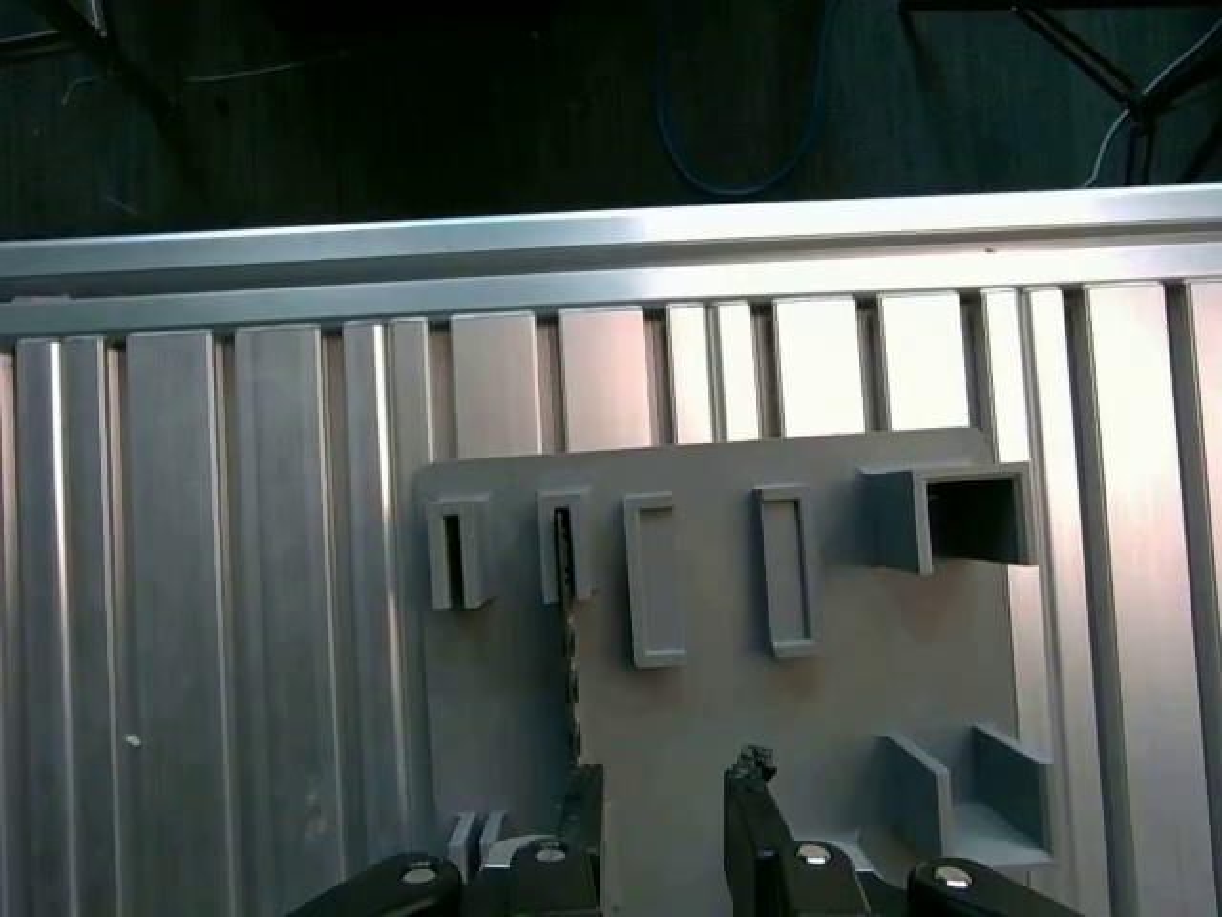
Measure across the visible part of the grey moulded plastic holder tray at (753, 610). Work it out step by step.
Physical span ~ 20.8 cm
Edge pixels: (429, 697), (1010, 659)
Span in pixels = sqrt((1010 - 429)**2 + (697 - 659)**2) = 582 px
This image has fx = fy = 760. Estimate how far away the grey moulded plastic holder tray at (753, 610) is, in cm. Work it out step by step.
Distance from the camera = focal length * physical span / span in pixels = 760 * 20.8 / 582 = 27.2 cm
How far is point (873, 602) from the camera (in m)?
0.270
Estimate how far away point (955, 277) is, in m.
0.281
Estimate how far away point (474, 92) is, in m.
1.082
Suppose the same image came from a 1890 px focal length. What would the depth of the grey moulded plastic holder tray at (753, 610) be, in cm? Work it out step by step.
Distance from the camera = focal length * physical span / span in pixels = 1890 * 20.8 / 582 = 67.5 cm
